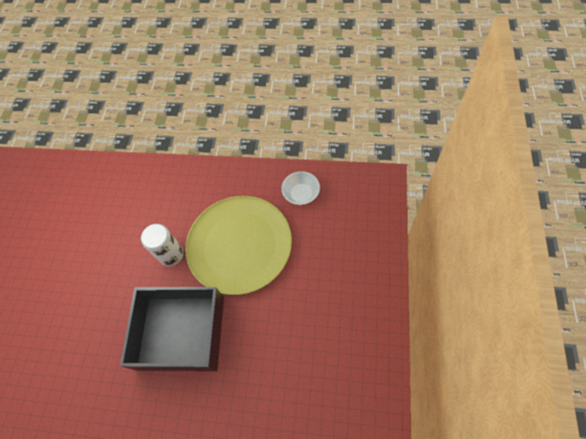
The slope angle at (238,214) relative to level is 4 degrees.
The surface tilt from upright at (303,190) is 90 degrees.
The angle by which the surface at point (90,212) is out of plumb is 90 degrees.
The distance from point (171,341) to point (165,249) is 8.5 inches.
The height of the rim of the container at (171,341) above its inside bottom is 3.1 inches.
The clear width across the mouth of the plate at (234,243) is 10.5 inches.
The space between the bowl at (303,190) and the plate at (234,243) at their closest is 1.4 inches.
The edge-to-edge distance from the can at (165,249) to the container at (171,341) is 3.2 inches.
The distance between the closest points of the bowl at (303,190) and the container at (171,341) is 11.6 inches.
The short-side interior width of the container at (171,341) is 6.4 inches.
